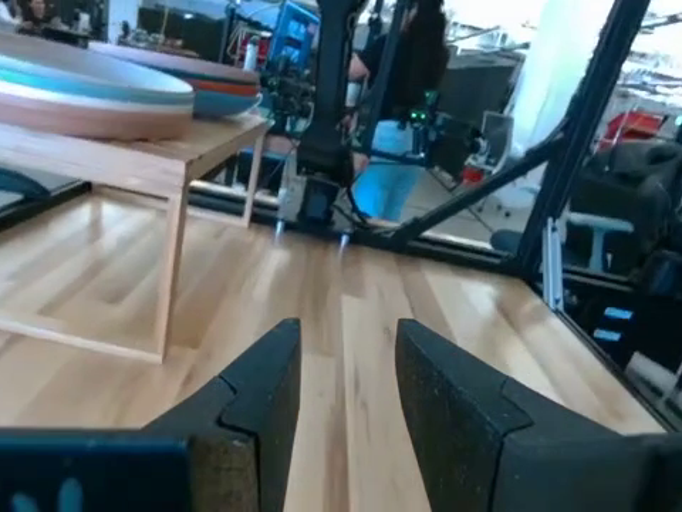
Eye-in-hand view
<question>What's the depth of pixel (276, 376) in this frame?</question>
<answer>~73 mm</answer>
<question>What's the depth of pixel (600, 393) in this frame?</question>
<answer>~485 mm</answer>
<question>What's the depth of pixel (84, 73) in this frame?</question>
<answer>~400 mm</answer>
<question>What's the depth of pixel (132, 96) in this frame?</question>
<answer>~310 mm</answer>
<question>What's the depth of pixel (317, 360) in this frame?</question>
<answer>~424 mm</answer>
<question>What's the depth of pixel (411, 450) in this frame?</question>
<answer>~343 mm</answer>
